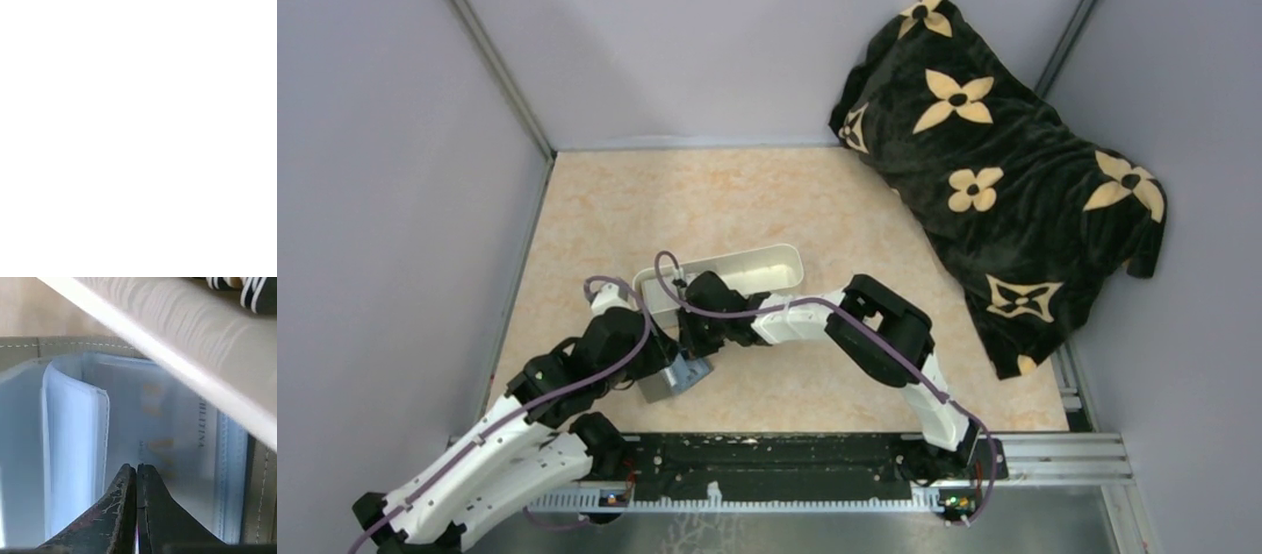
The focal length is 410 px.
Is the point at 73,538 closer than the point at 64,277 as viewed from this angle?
No

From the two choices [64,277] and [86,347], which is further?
[86,347]

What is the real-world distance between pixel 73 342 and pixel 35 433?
0.113 ft

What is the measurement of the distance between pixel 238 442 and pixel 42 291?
0.108 metres

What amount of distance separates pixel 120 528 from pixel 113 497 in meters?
0.019

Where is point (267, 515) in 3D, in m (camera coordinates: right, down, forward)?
(0.041, 0.031, 0.127)

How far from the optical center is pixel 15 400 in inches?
5.21

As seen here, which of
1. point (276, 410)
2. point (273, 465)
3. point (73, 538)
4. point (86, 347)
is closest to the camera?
point (276, 410)

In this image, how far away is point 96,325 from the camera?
0.526 feet

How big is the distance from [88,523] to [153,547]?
0.021 meters

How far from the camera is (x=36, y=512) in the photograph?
145 millimetres

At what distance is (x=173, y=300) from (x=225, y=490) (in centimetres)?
8.4

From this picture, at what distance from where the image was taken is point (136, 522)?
91 mm

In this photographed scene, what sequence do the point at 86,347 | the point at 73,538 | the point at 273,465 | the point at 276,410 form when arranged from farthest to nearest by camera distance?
the point at 86,347
the point at 273,465
the point at 73,538
the point at 276,410

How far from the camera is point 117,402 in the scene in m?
0.139

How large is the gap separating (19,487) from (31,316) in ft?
0.271

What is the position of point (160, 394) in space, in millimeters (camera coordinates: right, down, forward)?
(7, -7, 133)

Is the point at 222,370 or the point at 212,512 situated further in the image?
the point at 212,512

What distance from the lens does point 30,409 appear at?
0.446ft

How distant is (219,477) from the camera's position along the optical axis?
12.9cm

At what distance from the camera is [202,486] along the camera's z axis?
13.3 centimetres

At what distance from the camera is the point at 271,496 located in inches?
4.86

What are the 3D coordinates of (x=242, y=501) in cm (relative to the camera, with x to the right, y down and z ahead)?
(3.3, 2.7, 12.8)
